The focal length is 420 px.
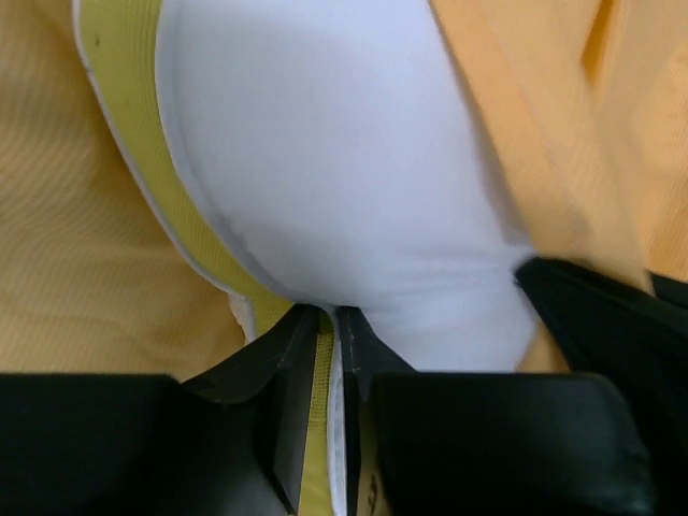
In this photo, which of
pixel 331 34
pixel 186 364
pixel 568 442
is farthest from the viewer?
pixel 186 364

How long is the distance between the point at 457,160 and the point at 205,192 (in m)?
0.07

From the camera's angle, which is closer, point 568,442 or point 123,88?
point 568,442

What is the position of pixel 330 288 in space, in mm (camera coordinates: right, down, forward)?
(-4, 8, 129)

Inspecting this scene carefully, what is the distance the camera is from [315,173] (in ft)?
0.37

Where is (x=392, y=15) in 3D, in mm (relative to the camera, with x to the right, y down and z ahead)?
(12, -60, 101)

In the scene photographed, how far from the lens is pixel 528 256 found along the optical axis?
129 mm

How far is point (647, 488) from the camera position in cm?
3.0

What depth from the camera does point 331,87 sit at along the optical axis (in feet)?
0.34

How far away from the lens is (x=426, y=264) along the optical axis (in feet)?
0.42

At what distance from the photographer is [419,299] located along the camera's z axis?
0.14 m

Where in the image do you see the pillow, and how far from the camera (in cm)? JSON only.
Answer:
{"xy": [345, 161], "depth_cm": 11.1}

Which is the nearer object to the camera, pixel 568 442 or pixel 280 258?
pixel 568 442

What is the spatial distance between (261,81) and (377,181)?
3.9 centimetres

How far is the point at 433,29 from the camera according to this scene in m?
0.10

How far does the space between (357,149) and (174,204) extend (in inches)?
2.08

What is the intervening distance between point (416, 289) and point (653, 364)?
0.06 meters

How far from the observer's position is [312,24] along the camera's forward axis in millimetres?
99
